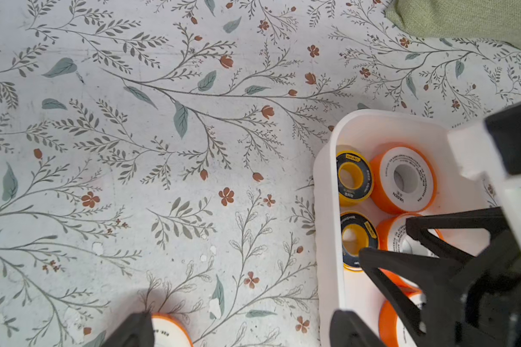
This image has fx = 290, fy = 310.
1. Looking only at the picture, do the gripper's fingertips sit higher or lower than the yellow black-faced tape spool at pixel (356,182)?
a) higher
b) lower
b)
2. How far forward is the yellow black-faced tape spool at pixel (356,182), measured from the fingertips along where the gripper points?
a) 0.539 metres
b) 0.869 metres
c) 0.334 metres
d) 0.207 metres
d)
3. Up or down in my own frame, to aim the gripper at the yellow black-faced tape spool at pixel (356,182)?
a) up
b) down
b)
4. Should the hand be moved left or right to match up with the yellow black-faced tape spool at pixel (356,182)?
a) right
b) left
a)
